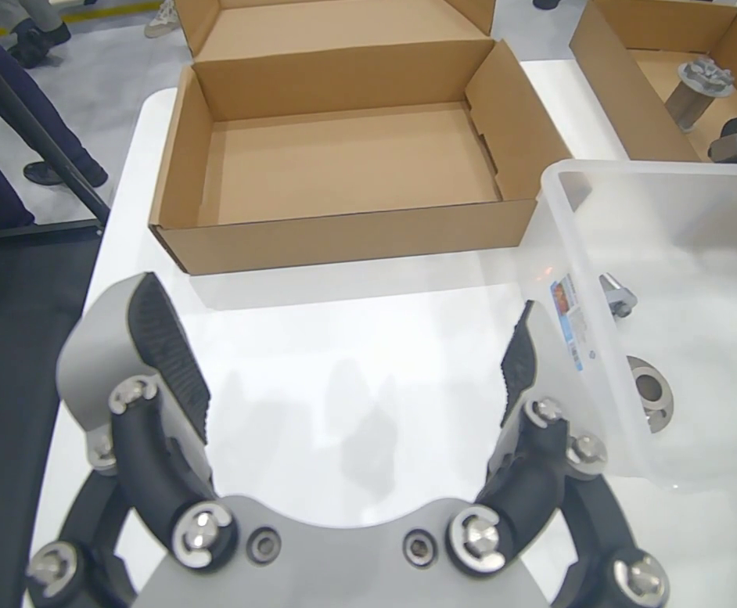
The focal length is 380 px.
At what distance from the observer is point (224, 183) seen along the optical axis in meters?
0.349

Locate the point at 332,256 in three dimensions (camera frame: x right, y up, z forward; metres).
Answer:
(-0.029, 0.039, 0.304)

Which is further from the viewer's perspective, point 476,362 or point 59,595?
point 476,362

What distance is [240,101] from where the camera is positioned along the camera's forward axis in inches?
14.44

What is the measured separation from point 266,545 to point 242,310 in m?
0.249

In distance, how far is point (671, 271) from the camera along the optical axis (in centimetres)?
33.9

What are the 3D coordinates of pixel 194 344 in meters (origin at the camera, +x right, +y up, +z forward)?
(-0.135, -0.032, 0.280)

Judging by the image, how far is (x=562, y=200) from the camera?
9.62 inches

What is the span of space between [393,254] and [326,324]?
0.081 metres

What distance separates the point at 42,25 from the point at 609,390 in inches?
76.82

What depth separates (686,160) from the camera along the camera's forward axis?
0.328 meters

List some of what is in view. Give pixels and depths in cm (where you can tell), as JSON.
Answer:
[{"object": "white table", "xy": [330, 311], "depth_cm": 29.8}, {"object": "clear bin", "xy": [559, 184]}, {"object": "ring flange", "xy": [649, 393]}, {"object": "small fitting", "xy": [619, 293], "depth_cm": 29.6}]

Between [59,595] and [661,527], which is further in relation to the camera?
[661,527]

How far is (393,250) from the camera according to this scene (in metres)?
0.311

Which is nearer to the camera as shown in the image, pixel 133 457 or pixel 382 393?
pixel 133 457

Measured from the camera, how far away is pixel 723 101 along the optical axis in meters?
0.456

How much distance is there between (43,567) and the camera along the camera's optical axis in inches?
2.43

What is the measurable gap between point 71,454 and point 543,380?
0.997 feet
